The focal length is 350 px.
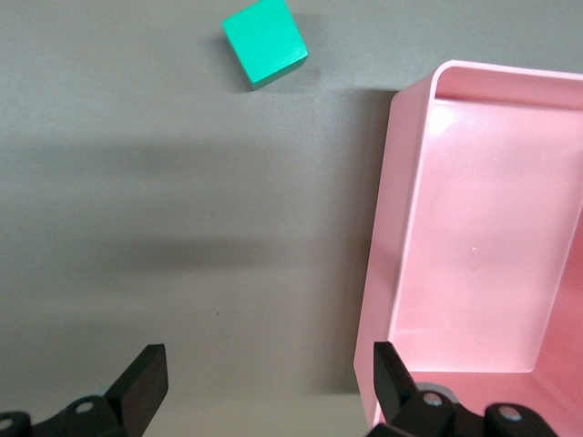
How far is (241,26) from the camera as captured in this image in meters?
0.253

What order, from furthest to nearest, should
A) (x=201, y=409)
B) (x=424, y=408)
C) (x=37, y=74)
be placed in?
(x=201, y=409), (x=37, y=74), (x=424, y=408)

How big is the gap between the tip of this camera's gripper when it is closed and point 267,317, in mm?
213

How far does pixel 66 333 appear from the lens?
1.175ft

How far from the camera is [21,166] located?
1.028ft

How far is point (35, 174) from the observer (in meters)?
0.316

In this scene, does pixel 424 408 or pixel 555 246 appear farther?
pixel 555 246

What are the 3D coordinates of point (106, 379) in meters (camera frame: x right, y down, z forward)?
(-0.202, 0.171, 0.376)

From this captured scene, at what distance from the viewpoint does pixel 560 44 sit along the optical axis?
324 millimetres

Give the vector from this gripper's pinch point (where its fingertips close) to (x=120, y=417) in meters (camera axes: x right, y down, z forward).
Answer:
(-0.044, 0.003, -0.053)

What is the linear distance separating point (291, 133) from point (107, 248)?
20.9 cm

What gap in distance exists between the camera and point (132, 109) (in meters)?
0.309

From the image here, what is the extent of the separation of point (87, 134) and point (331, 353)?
12.85 inches

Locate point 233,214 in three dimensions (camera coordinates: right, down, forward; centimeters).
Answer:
(-5.8, -0.5, 34.0)

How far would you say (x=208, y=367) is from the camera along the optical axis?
0.382 m

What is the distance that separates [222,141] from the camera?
32.2 cm

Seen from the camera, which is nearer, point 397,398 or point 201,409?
point 397,398

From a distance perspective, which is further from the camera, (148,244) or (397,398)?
(148,244)

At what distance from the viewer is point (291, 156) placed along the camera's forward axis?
13.00 inches

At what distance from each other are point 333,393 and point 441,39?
0.382 metres

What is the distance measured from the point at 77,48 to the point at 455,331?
0.464m

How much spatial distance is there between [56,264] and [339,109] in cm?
30.8

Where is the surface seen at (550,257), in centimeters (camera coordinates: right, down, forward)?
(28.0, 4.1, 38.0)

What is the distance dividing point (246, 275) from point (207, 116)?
0.519 feet

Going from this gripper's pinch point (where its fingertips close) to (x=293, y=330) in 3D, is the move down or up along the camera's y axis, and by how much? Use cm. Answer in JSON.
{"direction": "down", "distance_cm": 5.9}

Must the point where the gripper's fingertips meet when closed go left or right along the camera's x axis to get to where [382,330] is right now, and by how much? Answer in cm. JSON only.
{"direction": "right", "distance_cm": 8.5}

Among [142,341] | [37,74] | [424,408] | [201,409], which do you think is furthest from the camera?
[201,409]
